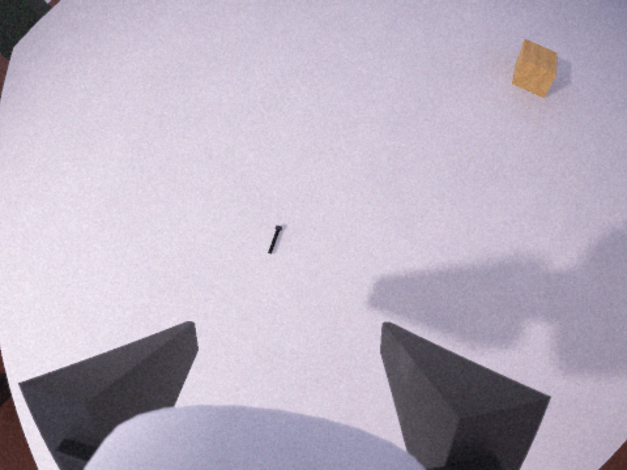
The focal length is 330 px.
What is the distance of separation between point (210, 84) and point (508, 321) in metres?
0.308

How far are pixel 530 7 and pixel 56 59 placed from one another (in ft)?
2.307

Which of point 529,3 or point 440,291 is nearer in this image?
point 440,291

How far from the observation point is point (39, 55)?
0.441m

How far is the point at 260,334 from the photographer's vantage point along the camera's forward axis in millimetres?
204

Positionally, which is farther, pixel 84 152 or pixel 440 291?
pixel 84 152

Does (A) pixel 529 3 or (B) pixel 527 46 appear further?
(A) pixel 529 3

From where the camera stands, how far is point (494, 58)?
9.07 inches

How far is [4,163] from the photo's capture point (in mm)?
349

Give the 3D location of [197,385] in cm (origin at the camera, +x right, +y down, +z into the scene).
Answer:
(-7.9, 10.3, 20.2)

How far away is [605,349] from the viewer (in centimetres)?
15.3

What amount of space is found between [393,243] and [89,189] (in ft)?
0.937

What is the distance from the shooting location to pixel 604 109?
19.7cm

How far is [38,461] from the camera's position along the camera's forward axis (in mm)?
204

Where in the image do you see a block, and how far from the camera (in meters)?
(534, 68), 0.191 meters

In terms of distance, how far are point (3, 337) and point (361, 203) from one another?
0.420 metres

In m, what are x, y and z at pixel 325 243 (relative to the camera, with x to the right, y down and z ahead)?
(0.008, 0.005, 0.213)

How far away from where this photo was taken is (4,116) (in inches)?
15.88

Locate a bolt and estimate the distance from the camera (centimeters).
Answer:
[274,238], 21.7 centimeters
